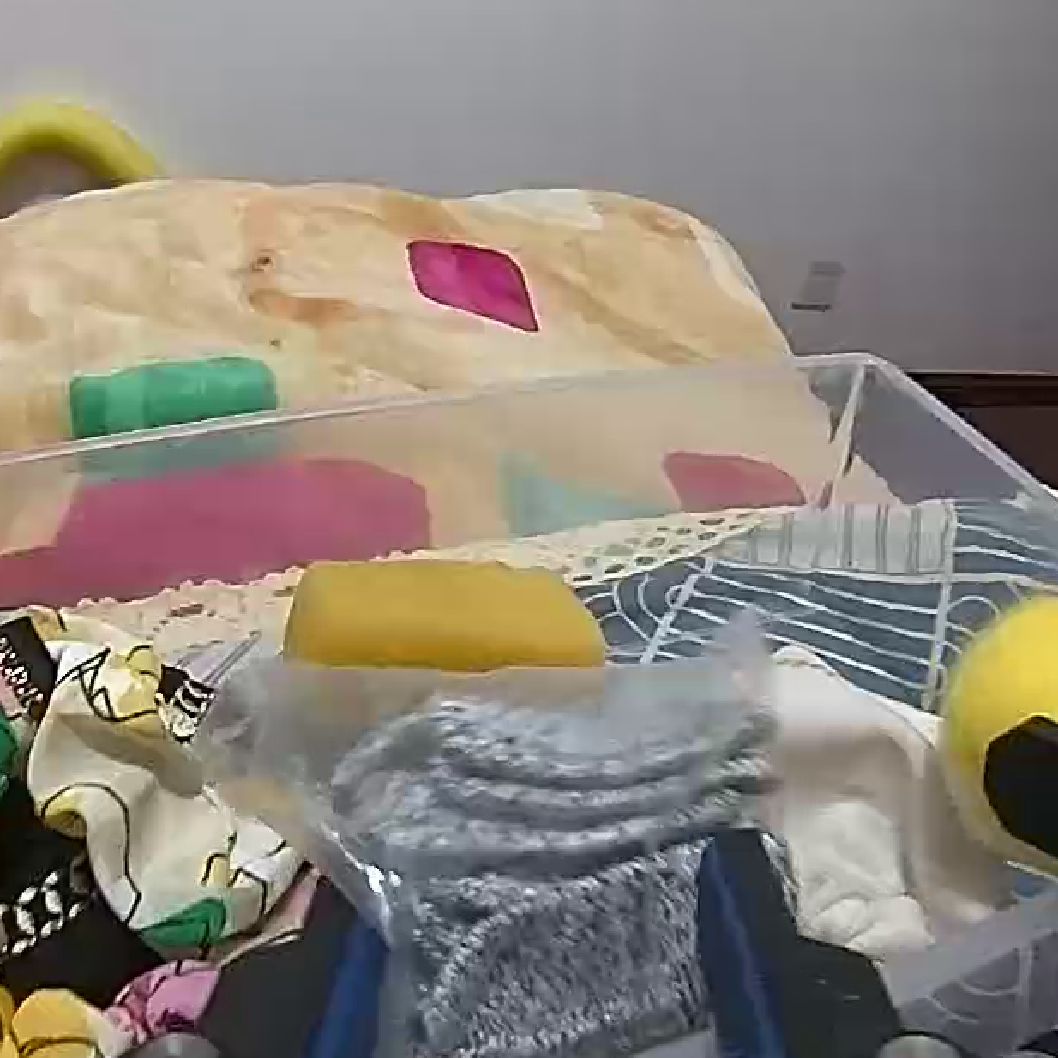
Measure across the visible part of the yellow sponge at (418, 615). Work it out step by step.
Physical size: about 6.6 cm
Edges: (289, 611), (596, 621)
Size in the image = sqrt((596 - 289)^2 + (621 - 611)^2) = 307 px
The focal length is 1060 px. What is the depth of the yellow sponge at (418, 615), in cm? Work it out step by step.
Distance = focal length * physical size / size in the image = 1060 * 6.6 / 307 = 22.8 cm
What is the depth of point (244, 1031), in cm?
8.3
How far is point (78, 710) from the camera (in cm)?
13.5
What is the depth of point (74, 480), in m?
0.206
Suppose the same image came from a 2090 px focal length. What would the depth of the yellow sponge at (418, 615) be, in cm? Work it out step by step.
Distance = focal length * physical size / size in the image = 2090 * 6.6 / 307 = 44.9 cm
